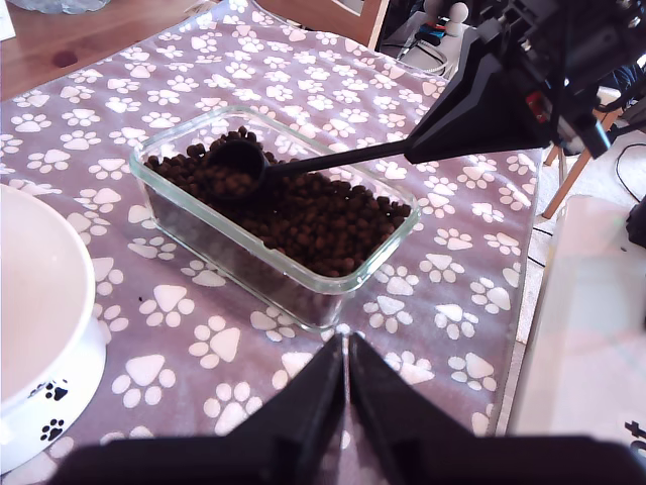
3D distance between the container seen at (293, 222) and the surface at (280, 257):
0.067 m
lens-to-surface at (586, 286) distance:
0.376 m
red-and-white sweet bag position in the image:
Not in frame
